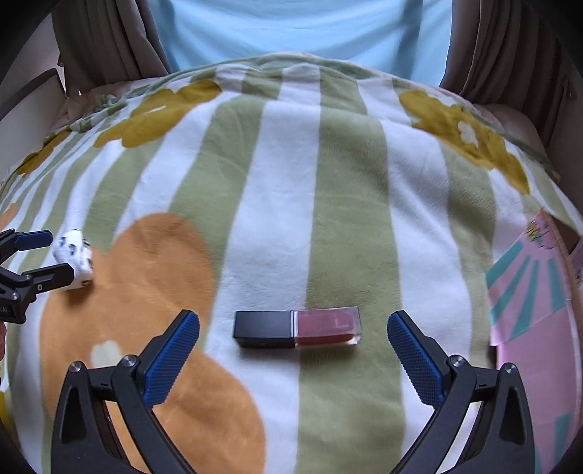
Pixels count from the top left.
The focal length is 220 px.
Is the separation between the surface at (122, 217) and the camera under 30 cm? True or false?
true
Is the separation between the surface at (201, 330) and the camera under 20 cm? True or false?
true
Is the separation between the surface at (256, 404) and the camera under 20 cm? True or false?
true
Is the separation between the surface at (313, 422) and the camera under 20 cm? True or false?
true
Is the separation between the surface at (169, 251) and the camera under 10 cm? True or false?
false
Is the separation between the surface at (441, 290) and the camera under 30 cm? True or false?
true
